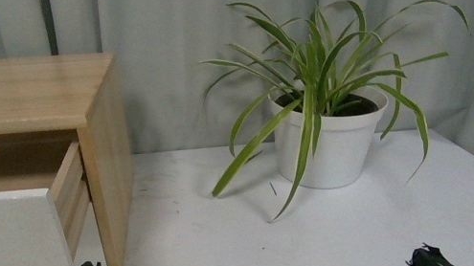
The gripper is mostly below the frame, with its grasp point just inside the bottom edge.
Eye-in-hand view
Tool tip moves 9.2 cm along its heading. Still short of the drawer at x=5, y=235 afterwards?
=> Yep.
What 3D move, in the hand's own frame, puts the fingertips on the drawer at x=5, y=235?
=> Left by 6.0 in, down by 4.0 in and forward by 5.4 in.
